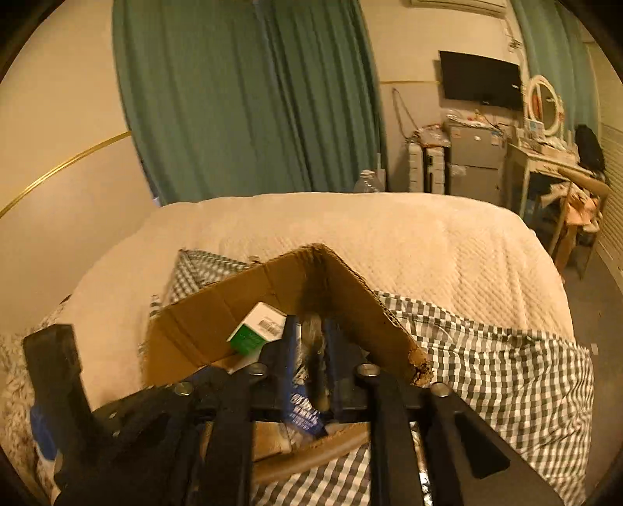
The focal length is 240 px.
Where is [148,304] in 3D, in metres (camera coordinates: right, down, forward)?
(-0.354, 0.095, 0.433)

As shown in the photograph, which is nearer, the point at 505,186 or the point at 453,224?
the point at 453,224

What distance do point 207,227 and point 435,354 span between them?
67.5 cm

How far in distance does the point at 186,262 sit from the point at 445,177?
1767mm

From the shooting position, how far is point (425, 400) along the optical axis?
6.1 centimetres

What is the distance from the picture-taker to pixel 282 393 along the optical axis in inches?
2.68

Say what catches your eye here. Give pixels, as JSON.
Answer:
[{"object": "blue-printed plastic packet", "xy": [306, 412]}]

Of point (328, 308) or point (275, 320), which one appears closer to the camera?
point (275, 320)

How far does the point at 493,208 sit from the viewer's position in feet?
1.503

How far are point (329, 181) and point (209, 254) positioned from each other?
6.532ft

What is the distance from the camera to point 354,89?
1703 millimetres

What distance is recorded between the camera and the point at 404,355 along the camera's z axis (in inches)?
7.71

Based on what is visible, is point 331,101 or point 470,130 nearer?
point 470,130

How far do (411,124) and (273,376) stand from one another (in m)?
2.171

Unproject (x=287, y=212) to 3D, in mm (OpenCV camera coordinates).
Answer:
(-61, -125, 614)

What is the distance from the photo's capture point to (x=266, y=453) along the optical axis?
6.56 inches

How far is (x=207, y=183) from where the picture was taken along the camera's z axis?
1288 mm

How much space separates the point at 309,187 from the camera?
2.435 m
